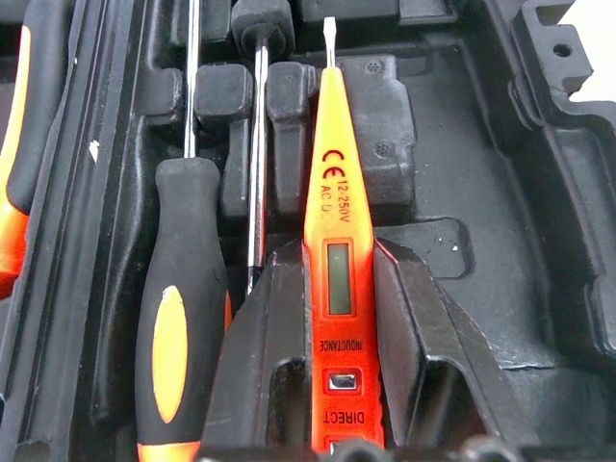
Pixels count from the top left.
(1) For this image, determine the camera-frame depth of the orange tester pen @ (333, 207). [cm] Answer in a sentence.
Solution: In camera coordinates, the orange tester pen @ (333, 207) has a depth of 9.0 centimetres.
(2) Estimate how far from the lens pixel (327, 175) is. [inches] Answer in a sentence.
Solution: From the viewpoint of this photo, pixel (327, 175) is 3.7 inches away.
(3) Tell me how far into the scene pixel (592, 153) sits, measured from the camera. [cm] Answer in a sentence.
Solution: The distance from the camera to pixel (592, 153) is 9.8 centimetres.
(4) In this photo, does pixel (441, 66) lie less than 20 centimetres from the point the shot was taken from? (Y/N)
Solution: Y
